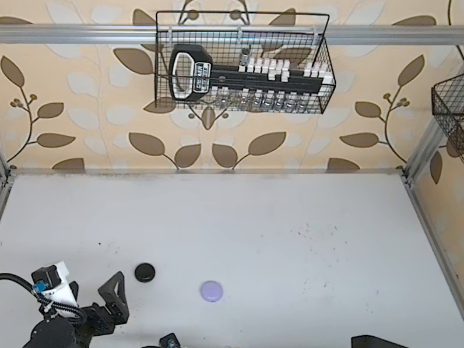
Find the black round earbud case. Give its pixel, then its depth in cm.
(144, 272), 101.0 cm
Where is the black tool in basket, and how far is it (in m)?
(193, 76), 0.852 m
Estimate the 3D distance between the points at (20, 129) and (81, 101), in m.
0.203
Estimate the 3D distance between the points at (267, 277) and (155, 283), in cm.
26.6
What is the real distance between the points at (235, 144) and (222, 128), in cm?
7.3
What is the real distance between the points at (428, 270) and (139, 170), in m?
0.787
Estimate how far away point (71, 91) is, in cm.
105.7
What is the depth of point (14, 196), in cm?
118.7
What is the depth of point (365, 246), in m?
1.070
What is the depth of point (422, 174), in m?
1.228
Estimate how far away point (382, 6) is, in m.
0.902
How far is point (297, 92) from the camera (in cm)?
87.2
